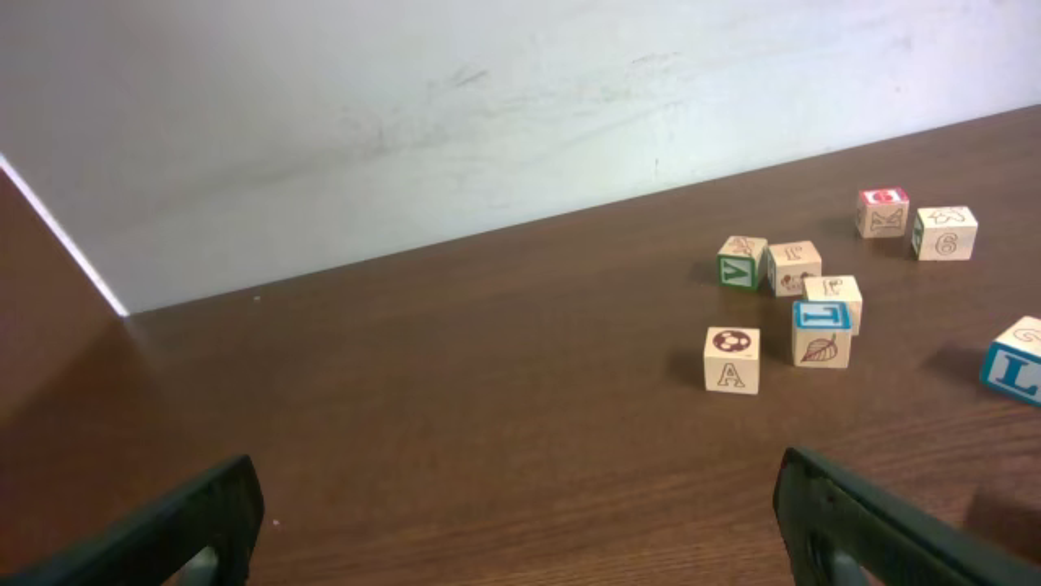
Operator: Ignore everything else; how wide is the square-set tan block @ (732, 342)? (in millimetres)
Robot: approx. 30 millimetres
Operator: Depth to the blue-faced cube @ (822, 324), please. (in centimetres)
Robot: approx. 31.5 centimetres
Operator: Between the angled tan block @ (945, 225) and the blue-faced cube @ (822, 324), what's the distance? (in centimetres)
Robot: approx. 15.2 centimetres
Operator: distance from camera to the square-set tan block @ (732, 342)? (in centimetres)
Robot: approx. 32.1 centimetres
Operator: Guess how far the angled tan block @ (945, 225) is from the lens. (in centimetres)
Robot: approx. 37.4 centimetres
